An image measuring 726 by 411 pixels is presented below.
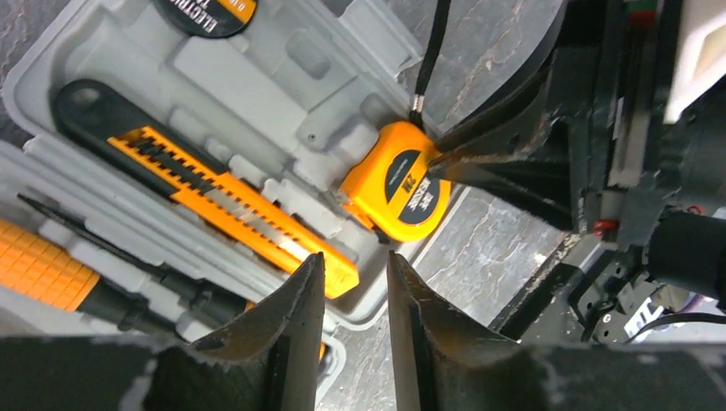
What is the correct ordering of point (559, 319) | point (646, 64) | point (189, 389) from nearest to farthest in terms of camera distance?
point (189, 389)
point (646, 64)
point (559, 319)

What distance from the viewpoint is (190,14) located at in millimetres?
179

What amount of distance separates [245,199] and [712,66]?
176 mm

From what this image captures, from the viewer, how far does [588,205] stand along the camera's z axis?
0.17m

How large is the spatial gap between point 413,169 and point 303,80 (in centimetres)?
7.3

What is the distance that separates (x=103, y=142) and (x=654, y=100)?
19.5cm

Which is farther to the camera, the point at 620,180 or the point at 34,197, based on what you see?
the point at 34,197

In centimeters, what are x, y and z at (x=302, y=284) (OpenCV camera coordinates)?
(-1.6, 2.1, 10.9)

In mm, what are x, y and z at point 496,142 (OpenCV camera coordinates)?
(57, -27, 179)

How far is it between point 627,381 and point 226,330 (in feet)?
0.23

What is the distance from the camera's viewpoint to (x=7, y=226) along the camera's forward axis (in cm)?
16.7

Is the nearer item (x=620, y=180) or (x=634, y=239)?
(x=620, y=180)

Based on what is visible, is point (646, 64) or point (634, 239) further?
point (634, 239)

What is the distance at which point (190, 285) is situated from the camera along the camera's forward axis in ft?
0.65

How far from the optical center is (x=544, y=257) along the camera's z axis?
1.056 feet

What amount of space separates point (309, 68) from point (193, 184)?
3.23 inches

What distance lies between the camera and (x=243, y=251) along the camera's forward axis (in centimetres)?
20.5

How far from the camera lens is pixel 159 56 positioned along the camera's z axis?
0.19 metres

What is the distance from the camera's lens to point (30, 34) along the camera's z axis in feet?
0.56

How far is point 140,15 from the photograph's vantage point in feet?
0.60

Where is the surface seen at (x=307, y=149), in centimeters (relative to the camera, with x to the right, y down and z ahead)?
(-2.8, -2.9, 21.4)

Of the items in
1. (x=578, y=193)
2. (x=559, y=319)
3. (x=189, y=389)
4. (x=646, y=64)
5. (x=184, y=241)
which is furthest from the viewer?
(x=559, y=319)

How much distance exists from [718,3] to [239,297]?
0.687 ft
